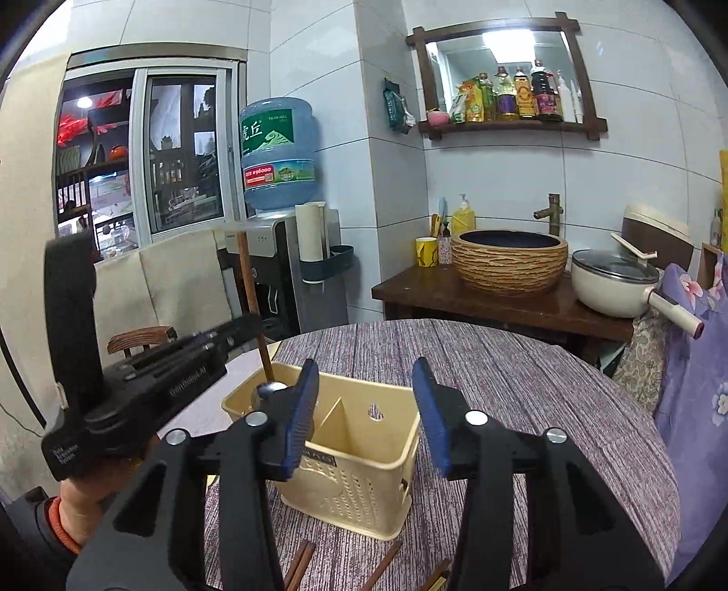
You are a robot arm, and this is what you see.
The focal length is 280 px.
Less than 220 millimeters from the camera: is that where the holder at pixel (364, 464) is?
Yes.
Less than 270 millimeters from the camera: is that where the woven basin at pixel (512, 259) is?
No.
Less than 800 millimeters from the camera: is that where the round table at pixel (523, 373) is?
Yes.
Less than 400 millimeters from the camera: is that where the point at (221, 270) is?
No.
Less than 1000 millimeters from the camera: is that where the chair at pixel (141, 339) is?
Yes.
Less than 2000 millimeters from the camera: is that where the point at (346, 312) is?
Yes.
